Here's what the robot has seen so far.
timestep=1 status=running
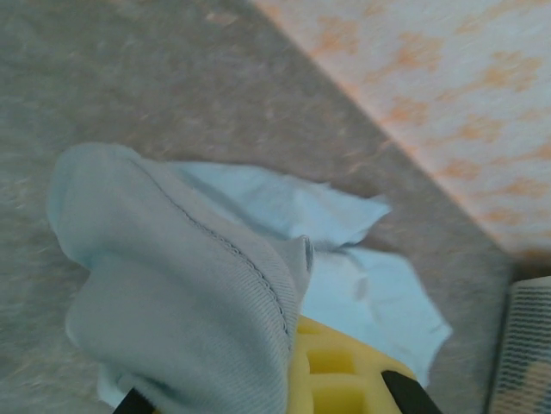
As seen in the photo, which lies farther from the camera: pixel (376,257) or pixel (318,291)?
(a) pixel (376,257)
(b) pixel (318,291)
(a)
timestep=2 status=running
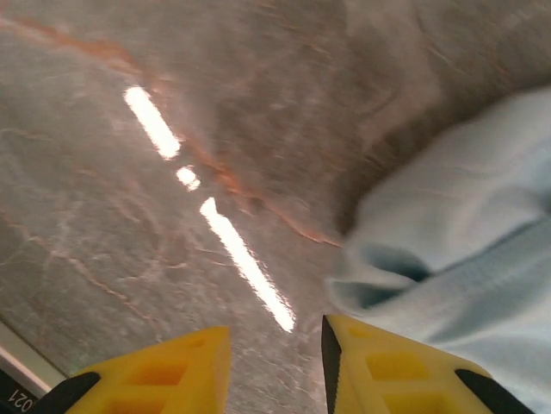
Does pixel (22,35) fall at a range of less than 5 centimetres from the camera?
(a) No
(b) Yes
(a)
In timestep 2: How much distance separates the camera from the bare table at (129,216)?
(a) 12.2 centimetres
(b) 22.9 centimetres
(a)
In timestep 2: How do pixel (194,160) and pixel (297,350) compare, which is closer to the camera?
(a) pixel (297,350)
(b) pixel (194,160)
(b)
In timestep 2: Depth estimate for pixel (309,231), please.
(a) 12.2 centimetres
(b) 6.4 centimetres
(a)
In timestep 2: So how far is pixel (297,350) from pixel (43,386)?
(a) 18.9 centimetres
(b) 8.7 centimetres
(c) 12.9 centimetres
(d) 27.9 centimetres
(c)
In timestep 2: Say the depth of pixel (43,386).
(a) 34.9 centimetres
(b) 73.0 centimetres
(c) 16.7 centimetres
(c)
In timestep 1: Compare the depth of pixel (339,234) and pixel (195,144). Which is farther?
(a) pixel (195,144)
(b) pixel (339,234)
(b)
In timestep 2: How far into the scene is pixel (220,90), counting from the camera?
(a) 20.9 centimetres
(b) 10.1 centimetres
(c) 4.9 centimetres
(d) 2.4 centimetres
(b)
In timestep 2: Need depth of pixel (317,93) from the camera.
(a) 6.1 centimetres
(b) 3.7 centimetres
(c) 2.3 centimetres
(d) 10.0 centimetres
(d)
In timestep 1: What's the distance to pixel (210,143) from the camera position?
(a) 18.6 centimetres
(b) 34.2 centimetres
(b)
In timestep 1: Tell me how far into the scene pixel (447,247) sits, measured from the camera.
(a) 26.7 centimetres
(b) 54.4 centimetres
(b)
